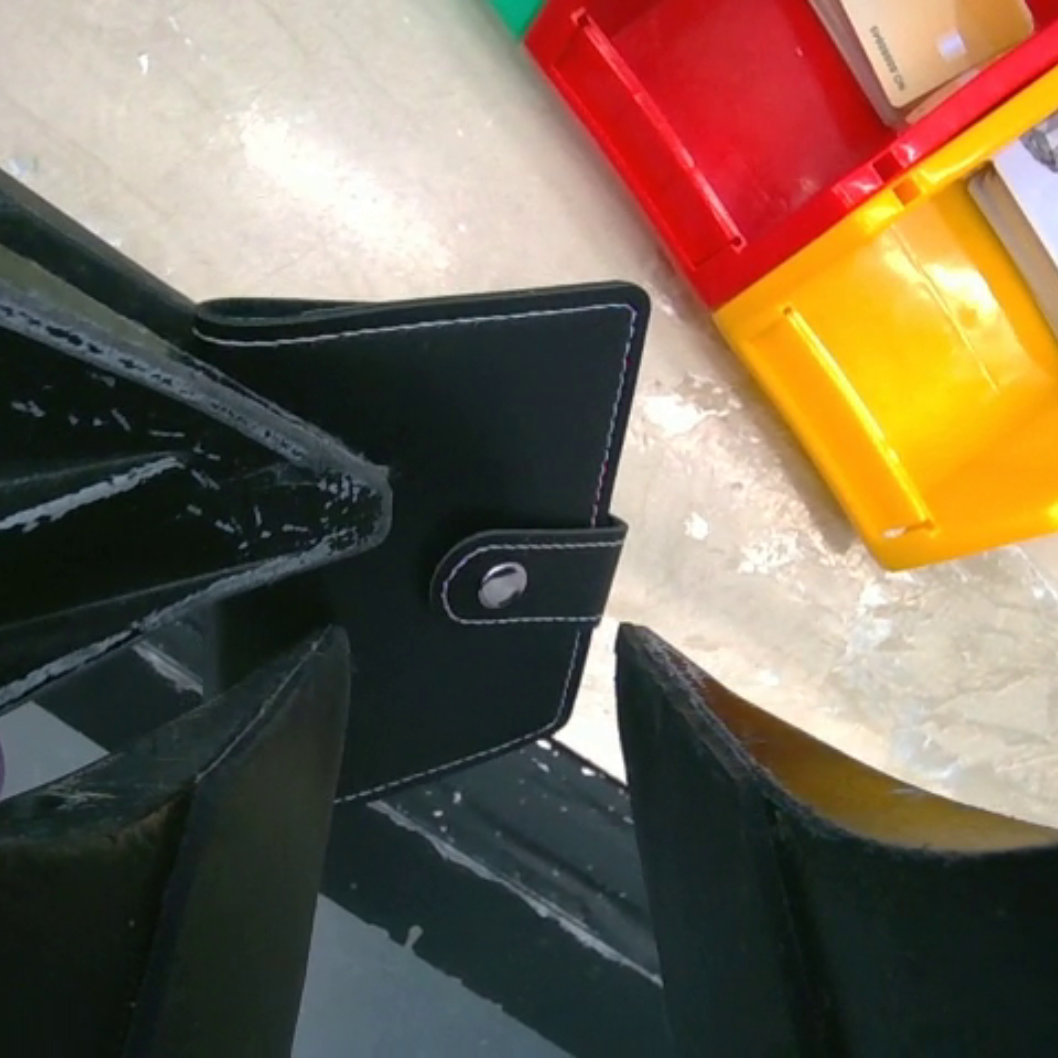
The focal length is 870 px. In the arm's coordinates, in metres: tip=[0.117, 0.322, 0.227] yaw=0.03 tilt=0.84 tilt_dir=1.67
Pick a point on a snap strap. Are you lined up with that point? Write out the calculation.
Snap strap: pixel (523, 578)
Going straight down, the gripper lands at: (483, 635)
Gap right in the image ~ 0.007 m
Gap up in the image ~ 0.011 m
Image right, in the arm's axes = (cos(yaw), sin(yaw)) = (cos(0.03), sin(0.03)) = (1.000, 0.030)
Image up, in the arm's axes = (-sin(yaw), cos(yaw)) = (-0.030, 1.000)
Move = gap right * image right + gap up * image up = 0.007 * (1.000, 0.030) + 0.011 * (-0.030, 1.000) = (0.007, 0.011) m
Target = tip + move = (0.117, 0.322) + (0.007, 0.011) = (0.124, 0.333) m
Length of the move = sqrt(0.007**2 + 0.011**2) = 0.013 m
Lined up (within 0.02 m)? 0.013 < 0.02, so yes
